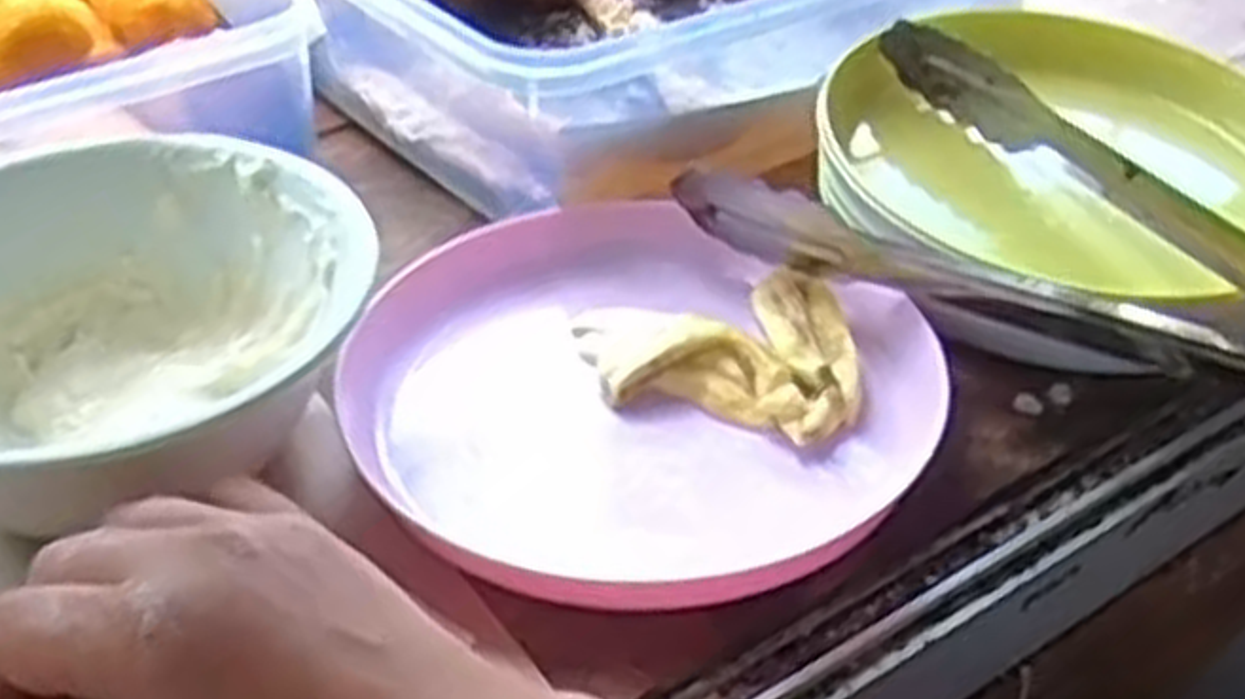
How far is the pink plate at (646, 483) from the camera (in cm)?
45.7
